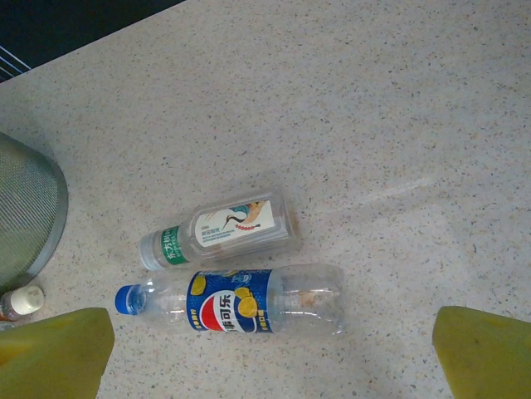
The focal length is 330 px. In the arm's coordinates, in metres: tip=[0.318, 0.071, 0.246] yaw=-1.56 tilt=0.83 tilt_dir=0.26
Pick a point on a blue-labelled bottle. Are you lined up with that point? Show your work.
Blue-labelled bottle: at (240, 300)
Where the gripper would land if it went straight down: (336, 317)
Gap right in the image: about -0.076 m
Gap up in the image: about 0.015 m
Image right, in the arm's axes = (cos(yaw), sin(yaw)) = (cos(-1.56), sin(-1.56)) = (0.011, -1.000)
Image up, in the arm's axes = (-sin(yaw), cos(yaw)) = (1.000, 0.011)
Move = gap right * image right + gap up * image up = -0.076 * (0.011, -1.000) + 0.015 * (1.000, 0.011) = (0.014, 0.076) m
Goal = tip + move = (0.318, 0.071) + (0.014, 0.076) = (0.332, 0.147) m
Length of the move = sqrt(0.014^2 + 0.076^2) = 0.077 m
Lined up (within 0.02 m)? 0.077 >= 0.02, so no
